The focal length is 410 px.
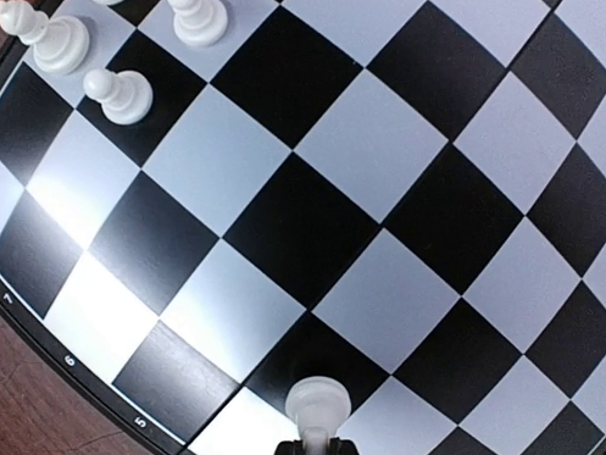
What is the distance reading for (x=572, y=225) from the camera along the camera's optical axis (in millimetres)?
113

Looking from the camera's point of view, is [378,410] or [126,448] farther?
[126,448]

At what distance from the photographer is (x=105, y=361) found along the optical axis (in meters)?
0.12

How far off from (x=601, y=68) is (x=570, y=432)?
0.13 m

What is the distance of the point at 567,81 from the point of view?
0.360ft

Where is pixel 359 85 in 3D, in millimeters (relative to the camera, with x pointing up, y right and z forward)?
(40, 16, 111)

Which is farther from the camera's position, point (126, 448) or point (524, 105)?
point (126, 448)

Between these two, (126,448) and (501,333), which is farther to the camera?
(126,448)

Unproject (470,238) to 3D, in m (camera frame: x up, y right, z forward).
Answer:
(-0.003, 0.049, 0.114)

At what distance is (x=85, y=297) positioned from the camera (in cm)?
11.8

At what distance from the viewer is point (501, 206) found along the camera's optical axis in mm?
113

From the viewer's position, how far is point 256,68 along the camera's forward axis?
11.2 centimetres

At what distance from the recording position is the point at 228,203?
0.12 m

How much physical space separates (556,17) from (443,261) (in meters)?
0.09

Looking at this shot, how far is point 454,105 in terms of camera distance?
0.11 metres

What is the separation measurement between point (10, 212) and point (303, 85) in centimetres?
10.5

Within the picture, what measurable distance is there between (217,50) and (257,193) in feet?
0.14

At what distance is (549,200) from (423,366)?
2.54 inches

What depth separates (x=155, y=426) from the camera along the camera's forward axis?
0.12 metres

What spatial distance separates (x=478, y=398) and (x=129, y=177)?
5.05 inches

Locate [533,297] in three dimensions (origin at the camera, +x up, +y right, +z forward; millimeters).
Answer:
(-21, 72, 115)
